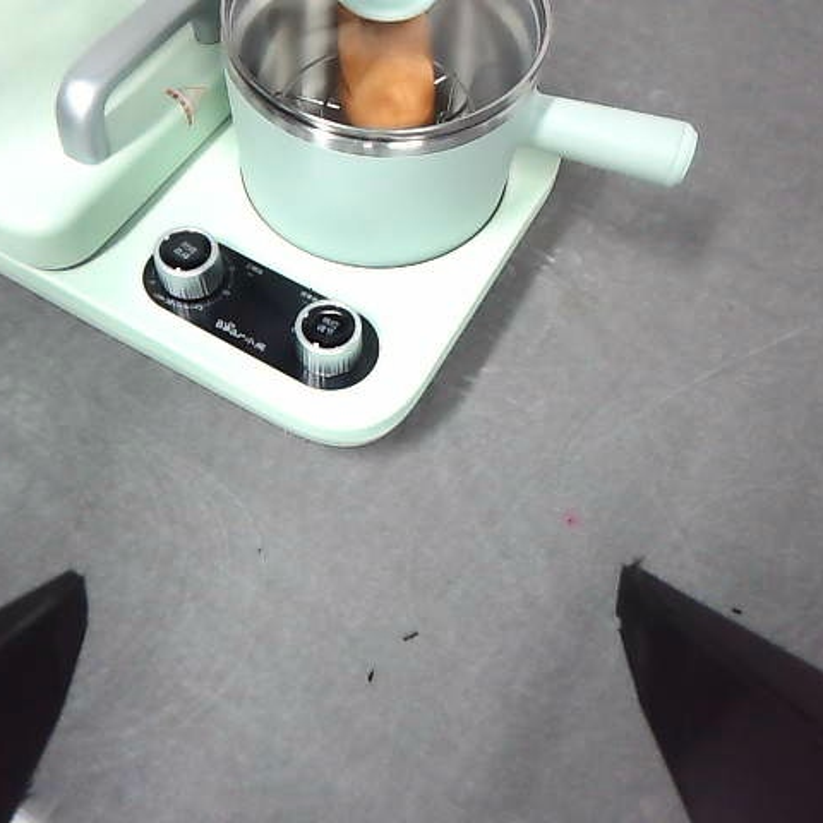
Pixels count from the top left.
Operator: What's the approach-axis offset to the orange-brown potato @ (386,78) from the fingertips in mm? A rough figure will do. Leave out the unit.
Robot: 305
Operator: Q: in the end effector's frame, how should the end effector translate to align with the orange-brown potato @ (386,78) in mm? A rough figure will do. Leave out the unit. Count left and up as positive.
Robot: (-17, +86)
